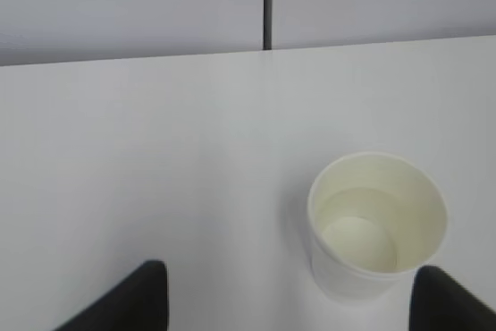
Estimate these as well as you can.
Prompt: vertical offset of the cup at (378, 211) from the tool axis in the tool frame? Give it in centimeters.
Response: Down: 6 cm.

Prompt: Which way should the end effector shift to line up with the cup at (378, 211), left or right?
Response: Right.

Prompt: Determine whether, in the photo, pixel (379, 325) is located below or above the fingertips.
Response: Below.

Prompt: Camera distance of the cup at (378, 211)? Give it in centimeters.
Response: 29 cm.

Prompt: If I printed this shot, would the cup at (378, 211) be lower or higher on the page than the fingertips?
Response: Higher.

